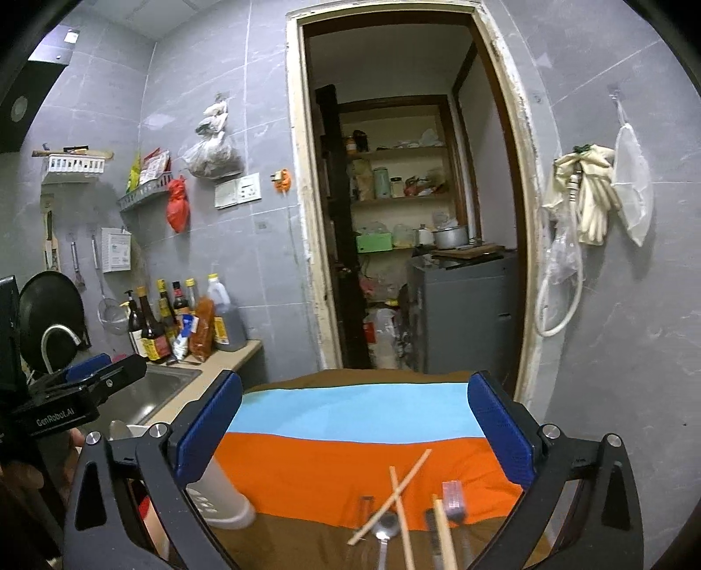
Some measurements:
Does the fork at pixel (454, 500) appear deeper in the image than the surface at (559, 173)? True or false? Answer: false
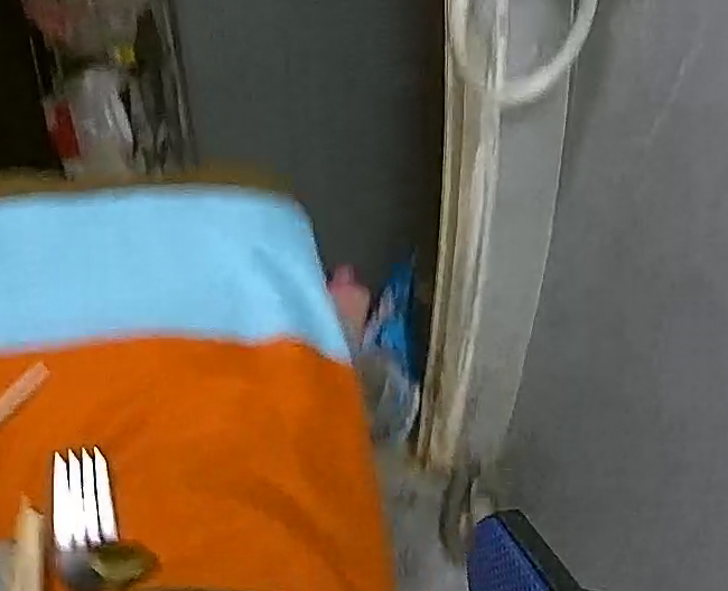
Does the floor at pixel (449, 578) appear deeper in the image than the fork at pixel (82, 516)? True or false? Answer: true
